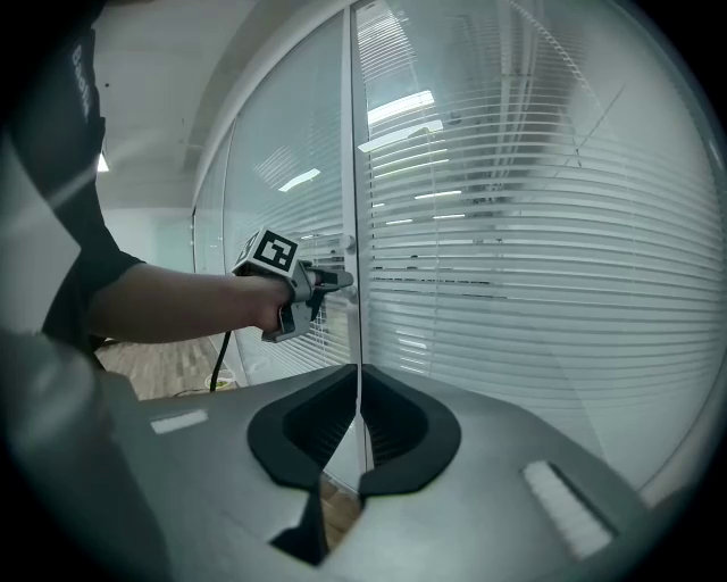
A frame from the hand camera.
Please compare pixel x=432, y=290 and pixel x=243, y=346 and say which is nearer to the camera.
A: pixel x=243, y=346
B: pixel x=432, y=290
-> B
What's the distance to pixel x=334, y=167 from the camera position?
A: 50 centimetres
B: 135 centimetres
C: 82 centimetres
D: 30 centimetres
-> D
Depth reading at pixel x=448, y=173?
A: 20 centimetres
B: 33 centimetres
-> A
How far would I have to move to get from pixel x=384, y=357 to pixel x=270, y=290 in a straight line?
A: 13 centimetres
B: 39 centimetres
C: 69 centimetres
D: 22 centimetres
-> D
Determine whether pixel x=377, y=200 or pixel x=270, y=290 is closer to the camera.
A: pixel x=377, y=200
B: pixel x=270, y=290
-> B
